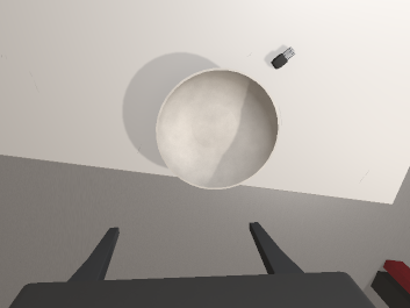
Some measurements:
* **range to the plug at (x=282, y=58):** 15.7 in
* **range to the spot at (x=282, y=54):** 15.6 in
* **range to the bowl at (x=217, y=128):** 16.9 in
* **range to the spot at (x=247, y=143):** 17.1 in
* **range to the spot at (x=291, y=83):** 16.6 in
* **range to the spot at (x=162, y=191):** 52.4 in
